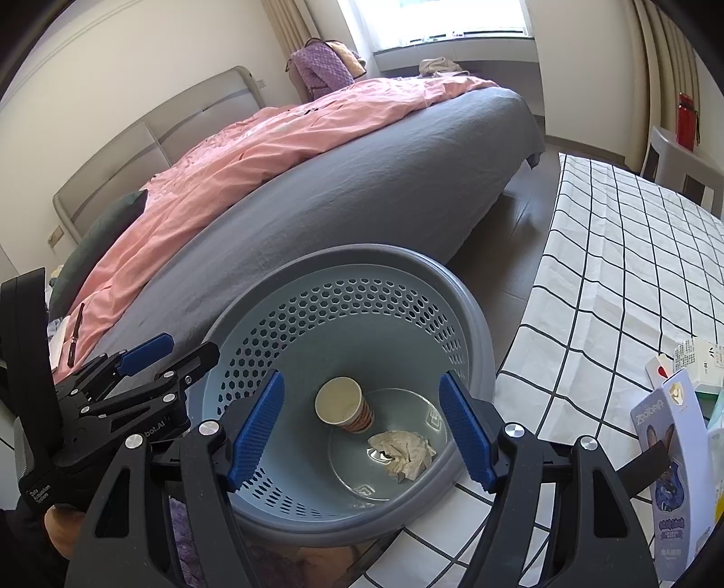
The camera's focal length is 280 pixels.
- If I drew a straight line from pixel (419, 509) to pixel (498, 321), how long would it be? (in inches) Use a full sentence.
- The actual distance between pixel (419, 509) and pixel (498, 321) is close to 27.5 in.
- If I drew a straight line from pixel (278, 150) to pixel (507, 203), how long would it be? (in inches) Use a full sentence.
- The actual distance between pixel (278, 150) and pixel (507, 203) is close to 39.3 in.
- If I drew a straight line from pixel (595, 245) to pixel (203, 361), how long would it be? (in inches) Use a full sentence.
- The actual distance between pixel (595, 245) and pixel (203, 361) is close to 14.0 in.
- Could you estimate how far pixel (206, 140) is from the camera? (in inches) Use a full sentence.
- Looking through the camera, pixel (206, 140) is about 61.4 in away.
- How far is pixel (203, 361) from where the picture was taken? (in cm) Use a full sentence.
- The camera is separated from pixel (203, 361) by 15.9 cm.
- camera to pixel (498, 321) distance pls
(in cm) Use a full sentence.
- Pixel (498, 321) appears at a camera distance of 71.5 cm.
